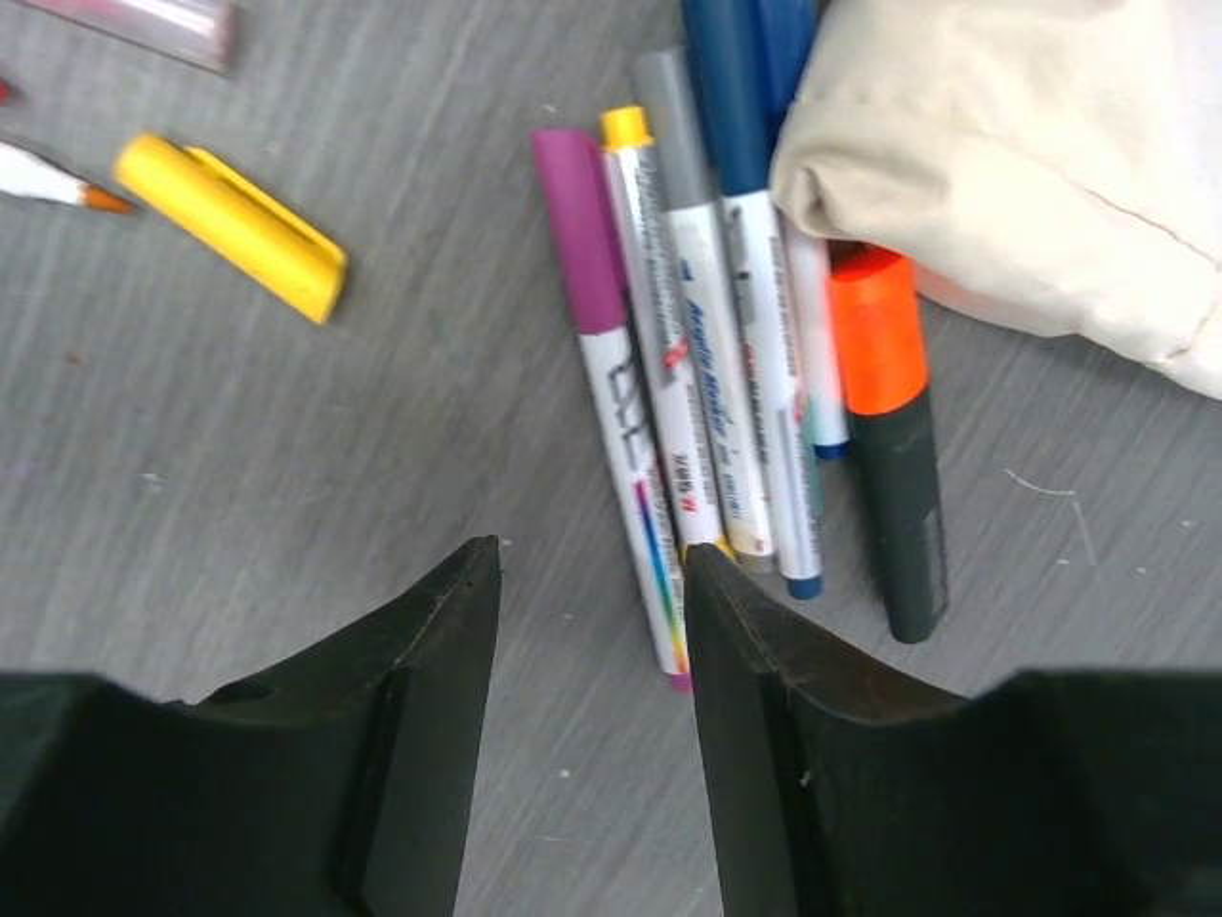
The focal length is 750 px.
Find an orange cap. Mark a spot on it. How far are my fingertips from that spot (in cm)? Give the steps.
Where the fingertips would meet: pixel (589, 557), depth ≈ 14.9 cm
Orange cap: pixel (871, 287), depth ≈ 16.3 cm
Forward = object depth − fingertip depth = 16.3 − 14.9 = 1.4 cm
Right of the fingertips ≈ 6.1 cm
Down from the fingertips ≈ -5.7 cm
Total distance = √(forward² + right² + down²) = √(1.4² + 6.1² + (-5.7)²) = 8.5 cm
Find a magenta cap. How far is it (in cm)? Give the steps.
Pixel: (566, 157)
Opposite edges: (562, 130), (603, 332)
Apparent span = √((603 − 562)² + (332 − 130)²) = 206 px
Real span ≈ 4.1 cm
Distance from the camera = focal length × real span / apparent span = 750 × 4.1 / 206 = 14.9 cm
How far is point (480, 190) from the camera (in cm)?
15.5
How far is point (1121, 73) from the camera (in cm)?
12.6
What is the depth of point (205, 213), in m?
0.135
